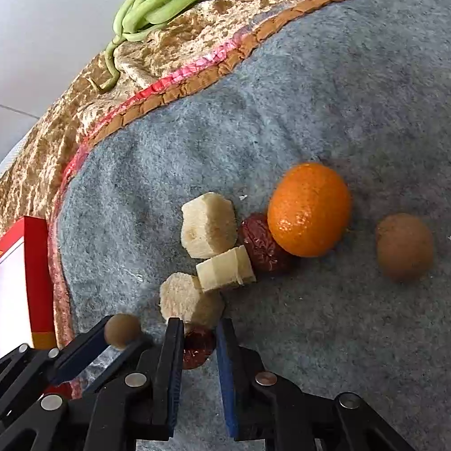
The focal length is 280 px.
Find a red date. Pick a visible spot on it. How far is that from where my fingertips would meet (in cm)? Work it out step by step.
Where the fingertips would meet: pixel (199, 330), depth ≈ 12.9 cm
Red date: pixel (198, 346), depth ≈ 12.1 cm
Forward = object depth - fingertip depth = 12.1 - 12.9 = -0.8 cm
Right of the fingertips ≈ 0.0 cm
Down from the fingertips ≈ 0.6 cm
Straight-line distance = √(forward² + right² + down²) = √((-0.8)² + 0.0² + 0.6²) = 1.0 cm
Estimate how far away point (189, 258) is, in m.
0.149
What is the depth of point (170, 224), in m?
0.154
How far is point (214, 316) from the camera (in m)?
0.127
